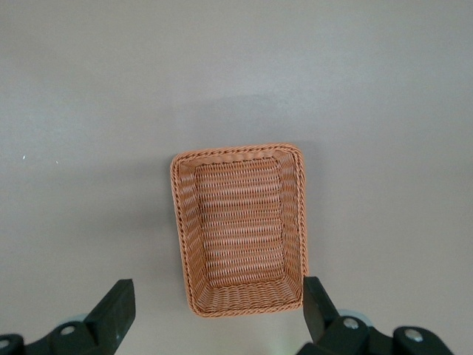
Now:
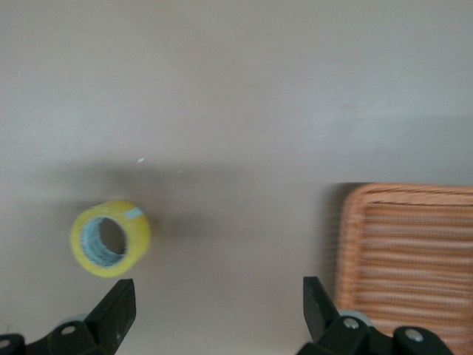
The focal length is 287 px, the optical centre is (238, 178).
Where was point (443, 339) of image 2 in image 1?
[267, 252]
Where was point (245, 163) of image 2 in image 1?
[104, 147]
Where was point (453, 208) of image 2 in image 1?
[256, 160]
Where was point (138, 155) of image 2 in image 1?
[21, 153]
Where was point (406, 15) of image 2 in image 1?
[197, 23]
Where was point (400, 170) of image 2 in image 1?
[215, 137]
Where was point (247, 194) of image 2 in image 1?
[110, 169]
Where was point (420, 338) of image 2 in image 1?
on the gripper
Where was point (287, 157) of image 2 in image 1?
[133, 138]
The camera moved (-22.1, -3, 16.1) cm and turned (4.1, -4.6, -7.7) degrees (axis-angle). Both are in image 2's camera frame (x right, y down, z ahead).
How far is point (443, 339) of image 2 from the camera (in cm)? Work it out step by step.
Match in image 1: (267, 252)
Lens distortion: small
With the camera's turn undone = (267, 252) rotated by (-4.1, 4.6, 7.7) degrees = (279, 280)
Shift in x = 279 - 443 = -164 px
Pixels from centre = 279 - 238 = 41 px
Depth = (focal length * move right - pixels from centre * move ahead) / shift = (287 * (-22.1) - 41 * 16.1) / (-164) = (-6342.7 - 660.1) / (-164) = -7002.8 / (-164) = 42.7 cm
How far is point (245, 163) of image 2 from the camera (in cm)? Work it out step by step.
Match in image 1: (104, 147)
Lens distortion: small
With the camera's turn undone = (104, 147) rotated by (-4.1, 4.6, 7.7) degrees = (136, 153)
Shift in x = 136 - 245 = -109 px
Pixels from centre = 136 - 238 = -102 px
Depth = (focal length * move right - pixels from centre * move ahead) / shift = (287 * (-22.1) - (-102) * 16.1) / (-109) = (-6342.7 - (-1642.2)) / (-109) = -4700.5 / (-109) = 43.1 cm
